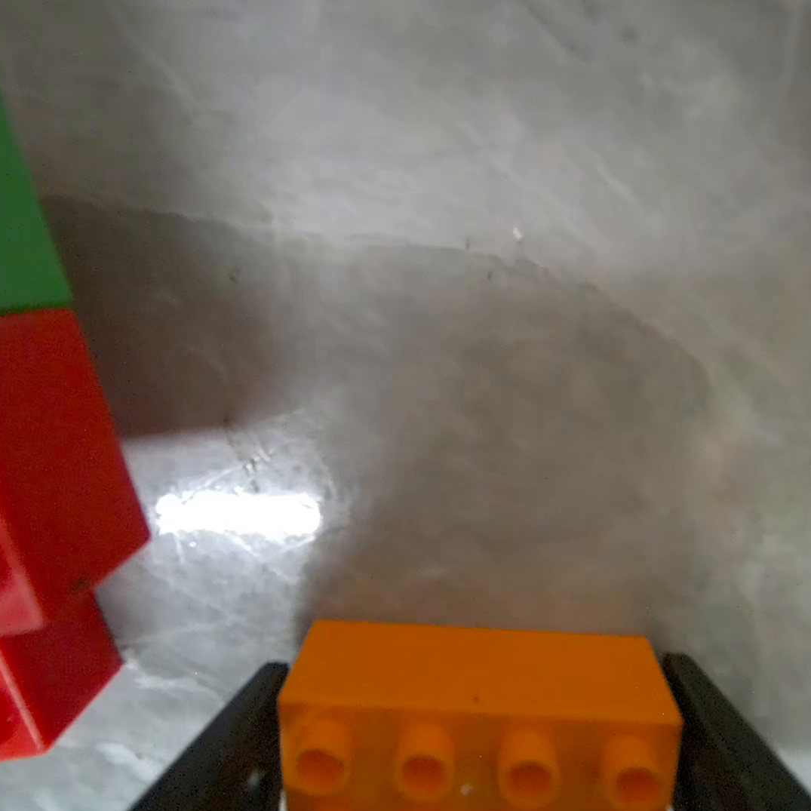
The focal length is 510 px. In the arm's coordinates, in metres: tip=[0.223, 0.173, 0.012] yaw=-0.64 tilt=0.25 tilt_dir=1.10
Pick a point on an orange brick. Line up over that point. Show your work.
Orange brick: pixel (477, 705)
Where the gripper would land: (464, 692)
Gap right in the picture ≈ 0.002 m
Gap up in the picture ≈ 0.009 m (measured parallel to the ground, though from here the point appears below the landing spot)
Picture right, in the arm's axes = (cos(yaw), sin(yaw)) = (cos(-0.64), sin(-0.64)) = (0.802, -0.597)
Picture up, in the arm's axes = (-sin(yaw), cos(yaw)) = (0.597, 0.802)
Move = gap right × picture right + gap up × picture up = 0.002 × (0.802, -0.597) + 0.009 × (0.597, 0.802) = (0.007, 0.006) m
Goal = tip + move = (0.223, 0.173) + (0.007, 0.006) = (0.230, 0.179) m
Distance to move = √(0.007² + 0.006²) = 0.009 m
Lined up to begin with (within 0.02 m)? 0.009 < 0.02, so yes
